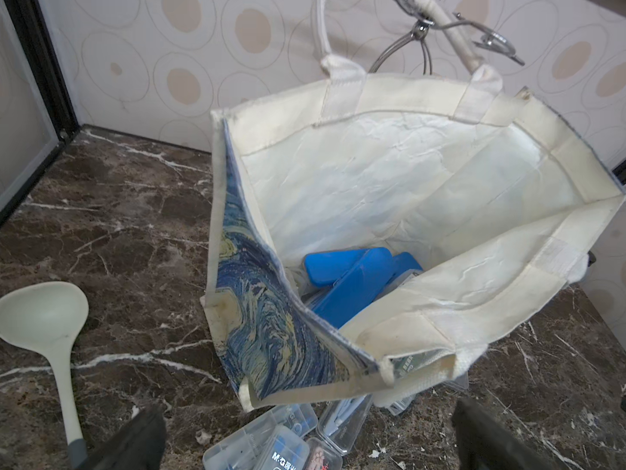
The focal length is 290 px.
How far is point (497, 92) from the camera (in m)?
0.28
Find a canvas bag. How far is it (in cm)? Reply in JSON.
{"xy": [447, 171], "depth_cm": 38.1}
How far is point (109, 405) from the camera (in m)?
0.30
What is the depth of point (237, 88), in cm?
53.6
